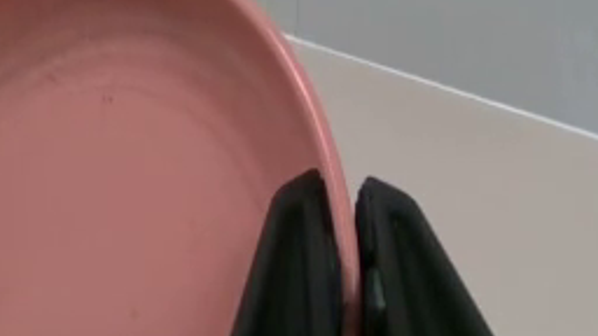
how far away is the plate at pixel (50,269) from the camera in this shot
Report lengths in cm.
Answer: From where the picture was taken, the plate at pixel (50,269) is about 16.5 centimetres away.
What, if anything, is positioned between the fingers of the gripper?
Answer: The rim of a pink dish
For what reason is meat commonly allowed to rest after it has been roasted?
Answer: Resting helps the meat to retain its juices when it is carved.
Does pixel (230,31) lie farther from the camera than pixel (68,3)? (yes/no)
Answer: no
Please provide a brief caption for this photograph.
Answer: Robotic gripper with a pink dish
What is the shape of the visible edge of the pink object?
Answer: The visible edge of the pink object is curved.
